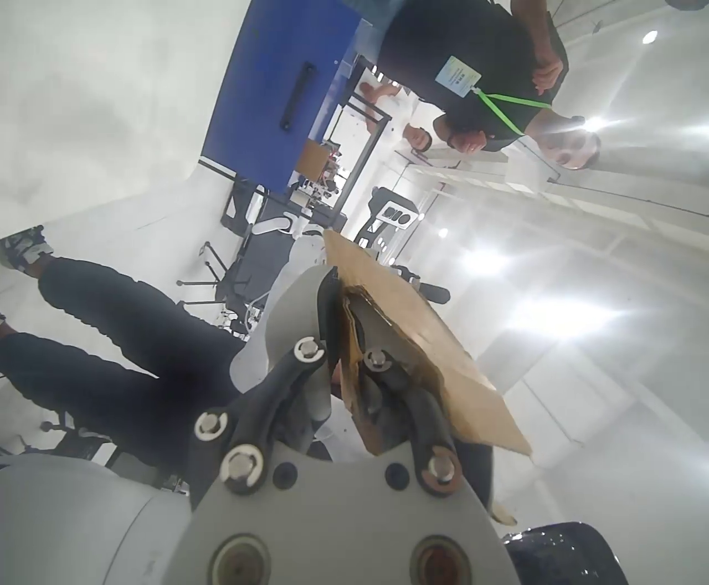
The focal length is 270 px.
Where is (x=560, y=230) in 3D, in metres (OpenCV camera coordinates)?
(4.129, -1.175, 4.880)

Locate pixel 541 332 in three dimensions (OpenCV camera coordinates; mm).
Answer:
(3615, 741, 4727)

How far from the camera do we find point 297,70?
0.53 meters

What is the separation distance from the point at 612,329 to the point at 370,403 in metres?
5.81

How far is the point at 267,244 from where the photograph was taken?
386.3 centimetres

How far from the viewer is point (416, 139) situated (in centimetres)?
234.2

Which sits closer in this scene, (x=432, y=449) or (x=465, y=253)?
(x=432, y=449)

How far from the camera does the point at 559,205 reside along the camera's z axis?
501.6 centimetres

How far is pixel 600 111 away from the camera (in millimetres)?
3796

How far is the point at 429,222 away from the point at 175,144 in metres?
7.40

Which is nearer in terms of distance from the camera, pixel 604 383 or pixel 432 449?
pixel 432 449

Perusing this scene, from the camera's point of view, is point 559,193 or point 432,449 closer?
point 432,449

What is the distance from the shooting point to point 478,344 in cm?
538.4

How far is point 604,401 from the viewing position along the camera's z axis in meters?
3.87

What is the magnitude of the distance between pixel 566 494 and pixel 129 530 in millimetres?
5686

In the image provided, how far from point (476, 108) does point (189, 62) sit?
3.317ft

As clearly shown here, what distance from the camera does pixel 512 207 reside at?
5.63 metres
